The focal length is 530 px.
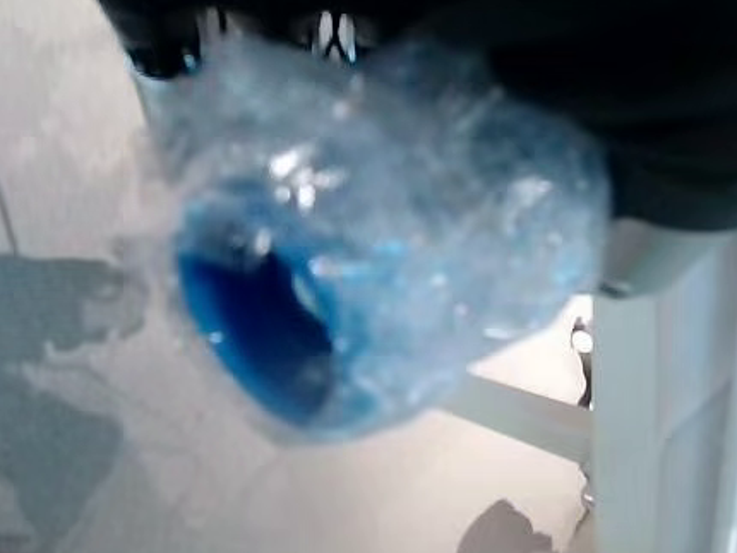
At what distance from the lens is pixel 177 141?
0.09 metres

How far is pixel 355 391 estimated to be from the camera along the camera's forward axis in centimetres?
10.5

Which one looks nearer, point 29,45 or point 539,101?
point 539,101

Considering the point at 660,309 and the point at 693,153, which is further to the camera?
the point at 660,309

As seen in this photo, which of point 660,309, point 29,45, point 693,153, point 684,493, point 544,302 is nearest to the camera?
point 693,153

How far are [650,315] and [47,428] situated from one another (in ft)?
1.74

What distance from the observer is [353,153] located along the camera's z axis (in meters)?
0.08

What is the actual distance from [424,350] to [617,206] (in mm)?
40

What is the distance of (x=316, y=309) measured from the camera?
0.274 ft

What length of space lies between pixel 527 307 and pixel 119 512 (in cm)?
61.2

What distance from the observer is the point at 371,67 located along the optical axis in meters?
0.08

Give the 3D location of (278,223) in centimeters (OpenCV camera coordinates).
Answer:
(-1.2, -0.7, 7.6)

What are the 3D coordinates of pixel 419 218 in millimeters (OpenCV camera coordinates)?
(7, -8, 78)

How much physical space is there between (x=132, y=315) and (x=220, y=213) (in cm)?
53.5

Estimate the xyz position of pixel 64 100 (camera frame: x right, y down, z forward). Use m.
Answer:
(-0.275, -0.157, 0.512)

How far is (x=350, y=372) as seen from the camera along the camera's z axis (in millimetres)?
103

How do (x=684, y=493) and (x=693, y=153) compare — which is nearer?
(x=693, y=153)

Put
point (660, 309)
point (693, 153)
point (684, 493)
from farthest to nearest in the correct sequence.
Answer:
point (684, 493) > point (660, 309) > point (693, 153)

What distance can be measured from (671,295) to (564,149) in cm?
18.3

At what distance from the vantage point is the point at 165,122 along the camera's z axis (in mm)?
89

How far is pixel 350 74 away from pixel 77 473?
585 mm

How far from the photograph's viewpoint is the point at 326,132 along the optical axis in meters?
0.08

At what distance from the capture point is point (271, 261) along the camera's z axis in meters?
0.08
